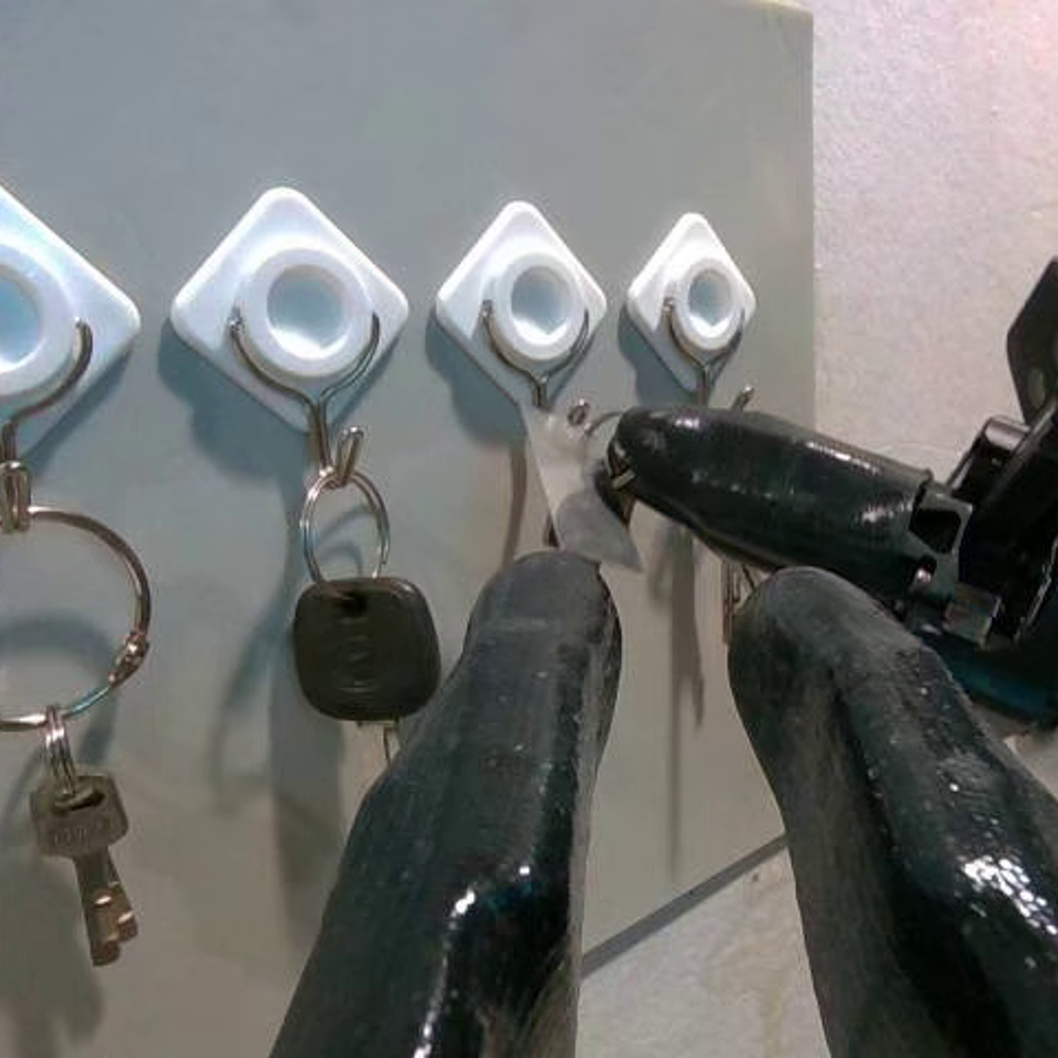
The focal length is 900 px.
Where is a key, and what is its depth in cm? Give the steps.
Position in the image: (364, 629)
Opposite edges: (294, 650), (437, 650)
Span in pixels = 437 - 294 = 143 px
True span ≈ 3.1 cm
Distance = focal length × true span / span in pixels = 900 × 3.1 / 143 = 19.5 cm
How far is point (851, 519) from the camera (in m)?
0.183
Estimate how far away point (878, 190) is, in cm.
34.0
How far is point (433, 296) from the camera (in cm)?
21.5
